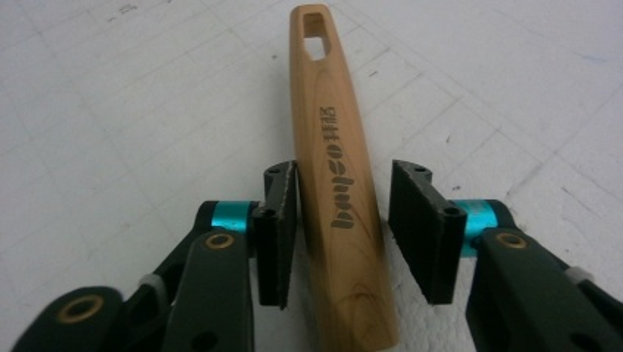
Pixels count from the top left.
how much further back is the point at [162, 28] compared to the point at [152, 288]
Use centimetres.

9.1

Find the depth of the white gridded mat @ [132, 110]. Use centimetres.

13.2

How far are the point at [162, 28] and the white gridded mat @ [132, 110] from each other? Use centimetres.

4.9

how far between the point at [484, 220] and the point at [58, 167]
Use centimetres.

14.5

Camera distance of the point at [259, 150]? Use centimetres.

12.3

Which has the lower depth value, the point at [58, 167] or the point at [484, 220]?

point at [484, 220]

